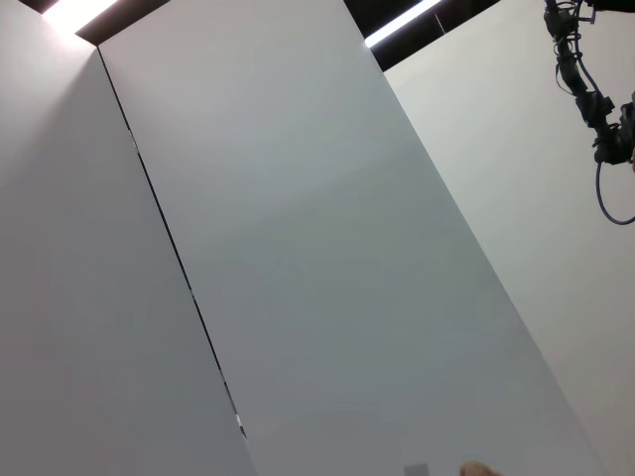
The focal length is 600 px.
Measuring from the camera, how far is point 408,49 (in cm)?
356.6

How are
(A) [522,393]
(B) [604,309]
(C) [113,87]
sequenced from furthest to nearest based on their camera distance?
1. (B) [604,309]
2. (C) [113,87]
3. (A) [522,393]

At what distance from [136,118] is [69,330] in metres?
0.481

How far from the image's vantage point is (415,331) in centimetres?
82.5

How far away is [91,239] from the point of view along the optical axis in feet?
2.610

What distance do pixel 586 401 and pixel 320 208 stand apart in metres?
1.829

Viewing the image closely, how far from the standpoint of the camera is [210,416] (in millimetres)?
848

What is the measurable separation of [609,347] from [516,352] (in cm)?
174.7

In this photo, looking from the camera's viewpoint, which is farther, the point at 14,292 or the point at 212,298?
the point at 212,298

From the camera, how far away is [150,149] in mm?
1024

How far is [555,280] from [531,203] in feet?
1.093

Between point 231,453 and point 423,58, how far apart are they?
8.282 feet

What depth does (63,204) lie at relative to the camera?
778mm

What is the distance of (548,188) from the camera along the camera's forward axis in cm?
250.9

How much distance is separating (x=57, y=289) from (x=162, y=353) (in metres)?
0.183

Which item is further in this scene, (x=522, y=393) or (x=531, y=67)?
(x=531, y=67)

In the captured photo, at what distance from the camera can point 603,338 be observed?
2.296m

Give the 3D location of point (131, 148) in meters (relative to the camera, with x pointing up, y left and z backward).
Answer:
(0.155, 0.301, -1.019)

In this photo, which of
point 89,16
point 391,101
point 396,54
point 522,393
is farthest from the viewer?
point 396,54

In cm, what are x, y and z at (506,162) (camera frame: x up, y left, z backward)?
(33.9, -84.2, -261.7)

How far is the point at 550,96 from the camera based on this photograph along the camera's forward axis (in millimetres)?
2600

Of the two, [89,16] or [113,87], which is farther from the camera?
[89,16]

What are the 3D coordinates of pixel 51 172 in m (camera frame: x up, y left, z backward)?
(0.089, 0.335, -0.786)
